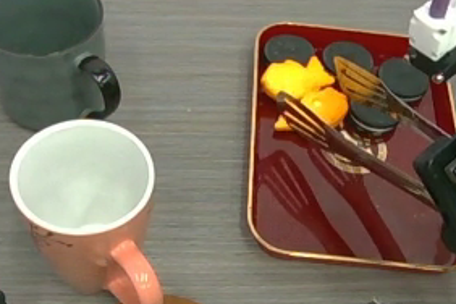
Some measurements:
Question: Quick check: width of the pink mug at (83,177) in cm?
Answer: 6.6

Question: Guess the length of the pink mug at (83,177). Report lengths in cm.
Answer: 11.0

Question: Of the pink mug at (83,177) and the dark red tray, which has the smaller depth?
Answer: pink mug

